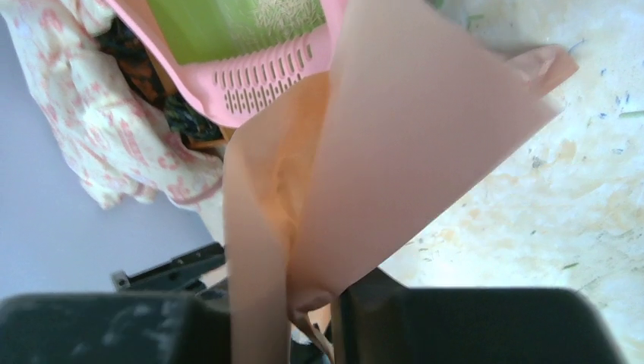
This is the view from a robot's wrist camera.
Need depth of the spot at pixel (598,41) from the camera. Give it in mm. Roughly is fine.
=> Roughly 244 millimeters.
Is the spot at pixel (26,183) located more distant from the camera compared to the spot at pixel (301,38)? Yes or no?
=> Yes.
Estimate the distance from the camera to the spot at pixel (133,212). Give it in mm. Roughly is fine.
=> Roughly 682 millimeters.
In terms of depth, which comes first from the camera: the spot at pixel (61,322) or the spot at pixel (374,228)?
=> The spot at pixel (61,322).
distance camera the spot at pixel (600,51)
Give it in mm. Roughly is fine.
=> Roughly 246 millimeters.
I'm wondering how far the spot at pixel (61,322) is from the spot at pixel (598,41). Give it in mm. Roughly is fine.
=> Roughly 338 millimeters.
